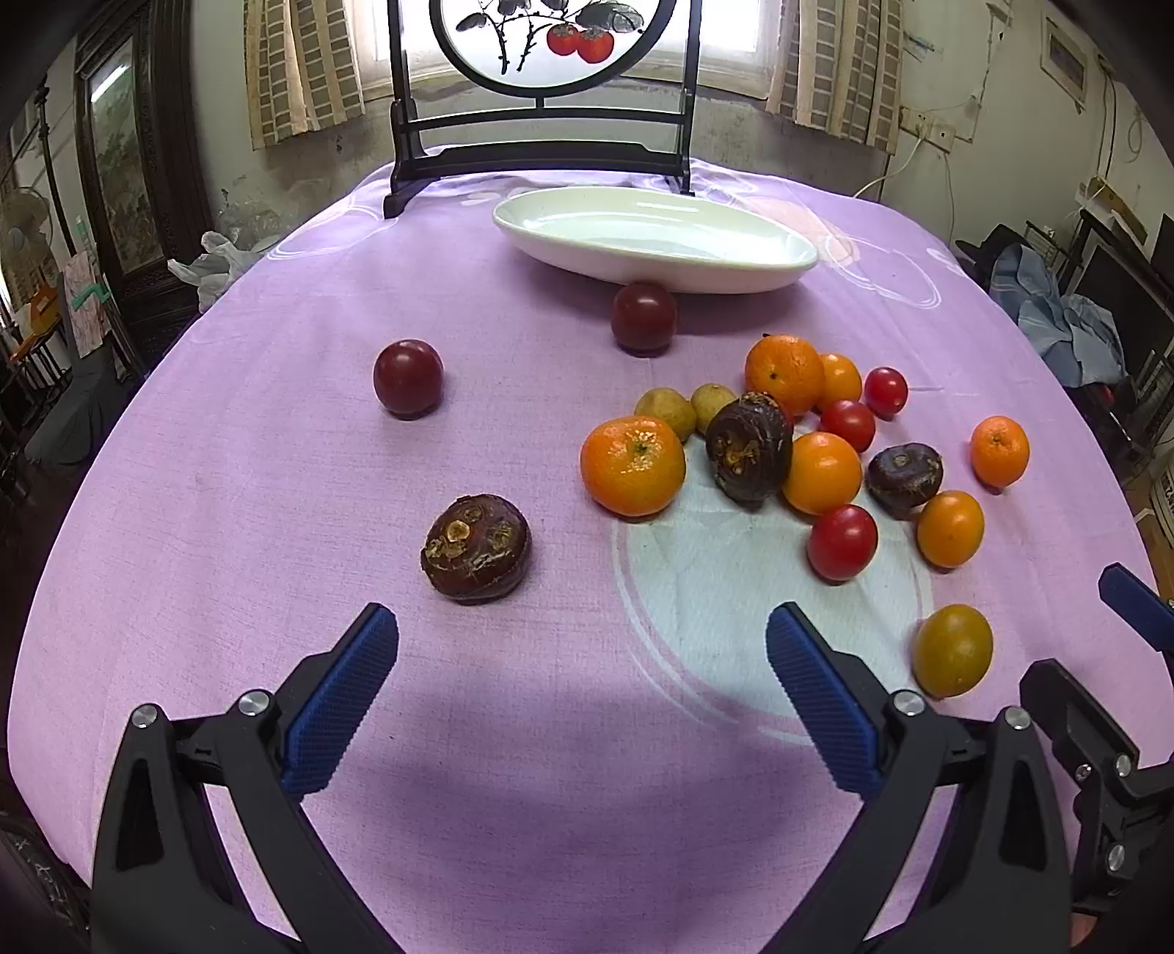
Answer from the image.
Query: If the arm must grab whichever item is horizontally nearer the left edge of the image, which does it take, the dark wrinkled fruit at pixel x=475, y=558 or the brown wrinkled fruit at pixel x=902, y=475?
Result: The dark wrinkled fruit
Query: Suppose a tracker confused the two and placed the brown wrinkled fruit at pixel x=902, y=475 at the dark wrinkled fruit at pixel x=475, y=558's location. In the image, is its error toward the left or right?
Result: Left
